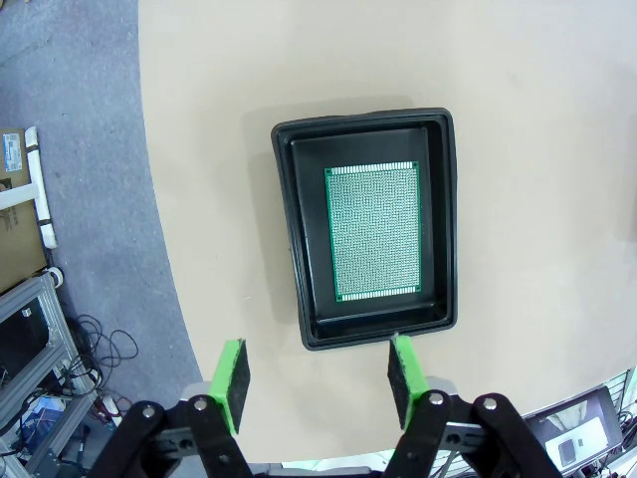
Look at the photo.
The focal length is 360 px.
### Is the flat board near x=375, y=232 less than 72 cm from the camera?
Yep

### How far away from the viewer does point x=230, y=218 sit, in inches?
About 12 in

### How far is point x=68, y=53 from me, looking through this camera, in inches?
About 37 in

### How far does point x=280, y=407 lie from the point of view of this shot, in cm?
About 36 cm

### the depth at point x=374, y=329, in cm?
About 31 cm

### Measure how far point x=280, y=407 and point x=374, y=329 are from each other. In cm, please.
About 15 cm

